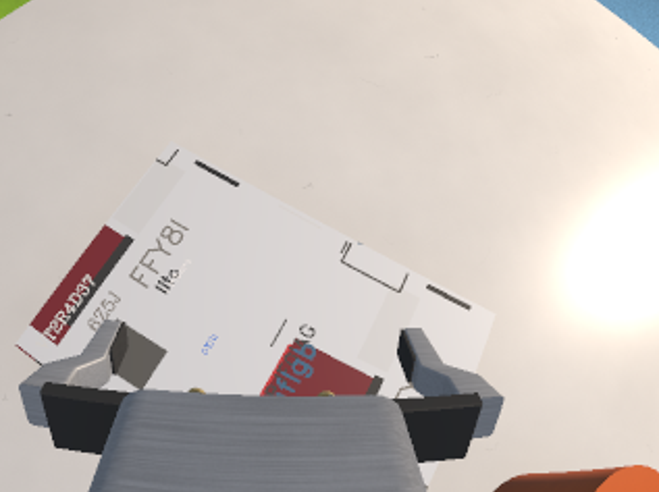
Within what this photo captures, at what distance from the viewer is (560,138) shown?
35.1cm

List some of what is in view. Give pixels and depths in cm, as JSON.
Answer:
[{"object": "book", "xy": [246, 297], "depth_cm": 23.8}]

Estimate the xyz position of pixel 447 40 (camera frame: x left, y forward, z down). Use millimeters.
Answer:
(-93, 367, -153)

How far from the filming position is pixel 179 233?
24.3 centimetres

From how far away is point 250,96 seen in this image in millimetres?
307

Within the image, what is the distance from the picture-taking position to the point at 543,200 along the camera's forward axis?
324 mm

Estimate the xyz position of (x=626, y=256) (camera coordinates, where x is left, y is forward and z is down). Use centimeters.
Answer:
(-20.6, 32.2, 1.4)

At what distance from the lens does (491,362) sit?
10.72 inches

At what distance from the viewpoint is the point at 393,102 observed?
1.079 ft

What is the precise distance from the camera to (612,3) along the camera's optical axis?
2.059 m

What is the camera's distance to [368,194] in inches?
11.70
